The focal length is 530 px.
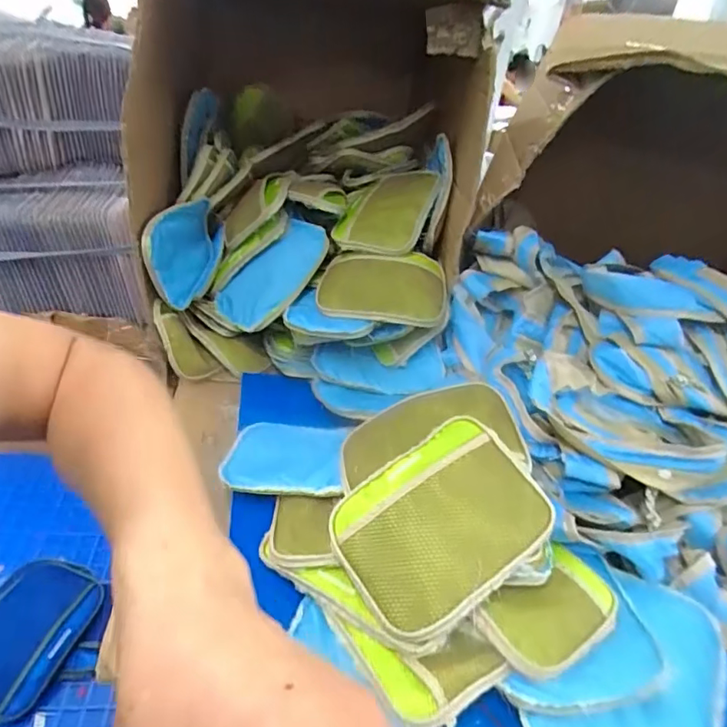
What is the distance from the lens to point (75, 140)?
986 millimetres

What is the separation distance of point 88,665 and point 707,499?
80.7 cm

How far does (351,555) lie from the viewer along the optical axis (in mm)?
482

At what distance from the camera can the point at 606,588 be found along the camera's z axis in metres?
0.520

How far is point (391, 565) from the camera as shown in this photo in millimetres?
476

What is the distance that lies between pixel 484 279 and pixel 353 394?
246 millimetres

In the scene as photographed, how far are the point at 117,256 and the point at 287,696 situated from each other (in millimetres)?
866

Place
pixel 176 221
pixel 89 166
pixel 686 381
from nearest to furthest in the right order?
pixel 686 381
pixel 176 221
pixel 89 166

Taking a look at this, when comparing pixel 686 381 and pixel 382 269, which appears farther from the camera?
pixel 382 269

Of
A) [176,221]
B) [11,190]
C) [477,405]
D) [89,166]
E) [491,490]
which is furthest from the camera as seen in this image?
[89,166]

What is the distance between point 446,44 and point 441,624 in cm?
71.2

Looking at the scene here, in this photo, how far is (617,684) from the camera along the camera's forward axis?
0.439 metres

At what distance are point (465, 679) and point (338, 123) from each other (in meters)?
0.835

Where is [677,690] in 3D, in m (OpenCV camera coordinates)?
(0.260, 0.271, 0.480)

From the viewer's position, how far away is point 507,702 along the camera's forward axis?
451mm

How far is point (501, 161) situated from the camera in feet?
2.546

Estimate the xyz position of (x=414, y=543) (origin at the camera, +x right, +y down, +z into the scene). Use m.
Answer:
(0.043, 0.158, 0.482)

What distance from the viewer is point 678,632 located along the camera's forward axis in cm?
52.0

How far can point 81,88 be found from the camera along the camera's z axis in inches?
37.74

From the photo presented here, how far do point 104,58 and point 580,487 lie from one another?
1.097 meters

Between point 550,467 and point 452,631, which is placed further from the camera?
point 550,467

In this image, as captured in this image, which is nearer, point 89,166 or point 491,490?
point 491,490

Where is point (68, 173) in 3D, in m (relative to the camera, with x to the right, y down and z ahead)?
(-0.593, -0.384, 1.003)
